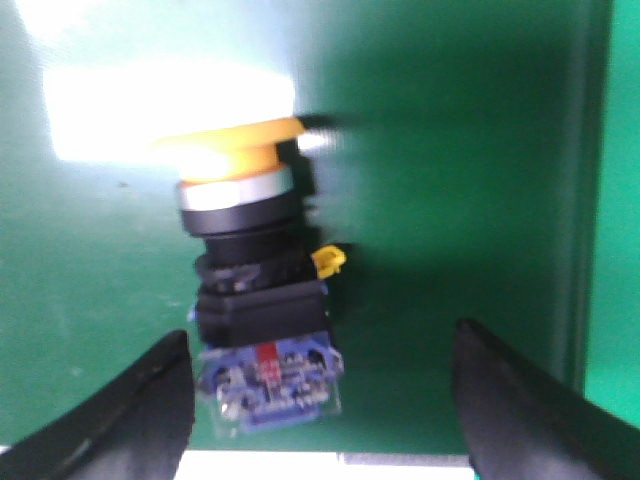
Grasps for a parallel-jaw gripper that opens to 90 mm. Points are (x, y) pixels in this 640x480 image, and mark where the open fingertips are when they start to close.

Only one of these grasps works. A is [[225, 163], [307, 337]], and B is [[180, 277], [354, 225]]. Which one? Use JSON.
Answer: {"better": "B", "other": "too_narrow"}

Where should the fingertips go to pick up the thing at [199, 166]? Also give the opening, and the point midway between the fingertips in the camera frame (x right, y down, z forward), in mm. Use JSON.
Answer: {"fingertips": [[175, 270], [365, 236]], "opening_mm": 54, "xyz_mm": [-13, 7, 136]}

